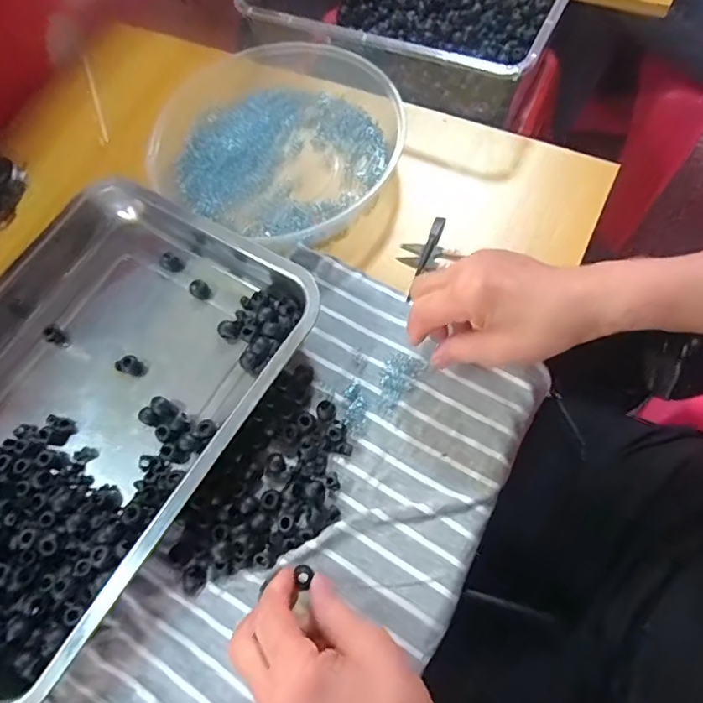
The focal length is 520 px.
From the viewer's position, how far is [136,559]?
0.34m

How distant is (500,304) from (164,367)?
10.56 inches

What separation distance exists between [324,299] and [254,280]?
0.194ft

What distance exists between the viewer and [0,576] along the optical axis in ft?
1.15

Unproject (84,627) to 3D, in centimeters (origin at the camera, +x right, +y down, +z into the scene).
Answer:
(-16.5, 17.0, 32.3)

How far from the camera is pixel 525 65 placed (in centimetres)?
43.1

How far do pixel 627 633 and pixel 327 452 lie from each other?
25.4cm

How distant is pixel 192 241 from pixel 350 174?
0.15 metres

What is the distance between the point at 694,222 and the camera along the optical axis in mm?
970

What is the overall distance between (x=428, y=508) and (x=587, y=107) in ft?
3.13

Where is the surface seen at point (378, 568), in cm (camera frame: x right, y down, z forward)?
(1.9, 14.8, 35.6)

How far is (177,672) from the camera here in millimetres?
343

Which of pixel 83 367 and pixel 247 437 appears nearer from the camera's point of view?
pixel 247 437

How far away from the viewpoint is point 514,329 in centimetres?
32.5

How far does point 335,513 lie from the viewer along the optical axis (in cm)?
36.9

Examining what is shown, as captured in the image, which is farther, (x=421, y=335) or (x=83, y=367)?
(x=83, y=367)

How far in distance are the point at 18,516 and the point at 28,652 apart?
0.09 metres

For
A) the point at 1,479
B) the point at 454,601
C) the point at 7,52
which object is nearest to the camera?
the point at 454,601

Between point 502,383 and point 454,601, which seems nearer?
point 454,601

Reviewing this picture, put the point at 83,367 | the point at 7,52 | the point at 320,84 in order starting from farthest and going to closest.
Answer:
the point at 7,52 → the point at 320,84 → the point at 83,367

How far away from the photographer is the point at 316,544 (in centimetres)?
36.0

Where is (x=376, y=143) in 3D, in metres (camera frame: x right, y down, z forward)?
(0.023, -0.195, 0.488)

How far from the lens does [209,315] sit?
0.44m
